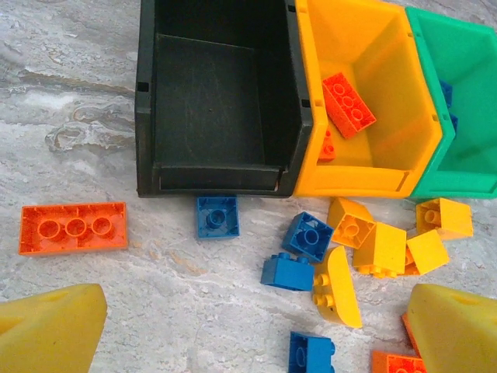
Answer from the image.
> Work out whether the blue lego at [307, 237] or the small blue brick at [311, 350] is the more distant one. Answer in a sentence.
Given the blue lego at [307, 237] and the small blue brick at [311, 350], the farther one from the lens is the blue lego.
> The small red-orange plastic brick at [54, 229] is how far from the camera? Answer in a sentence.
The depth at the small red-orange plastic brick at [54, 229] is 8 inches.
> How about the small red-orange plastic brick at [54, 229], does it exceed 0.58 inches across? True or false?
True.
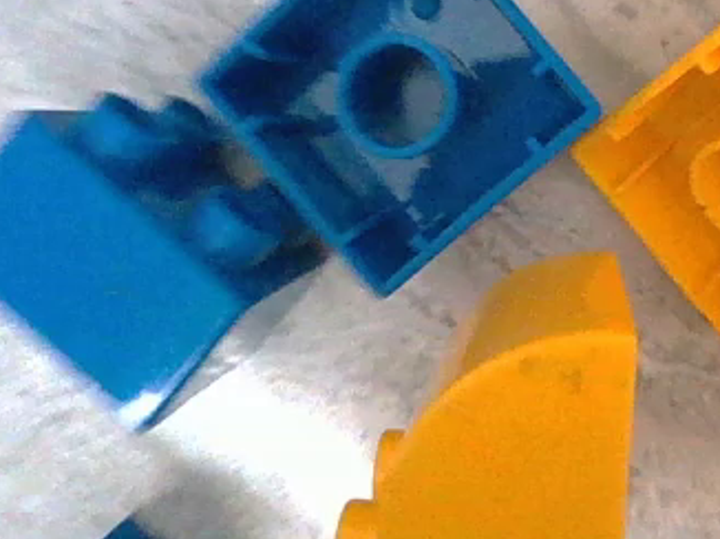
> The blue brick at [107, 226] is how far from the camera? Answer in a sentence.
The depth at the blue brick at [107, 226] is 4 inches.
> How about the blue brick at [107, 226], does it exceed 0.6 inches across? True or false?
True.
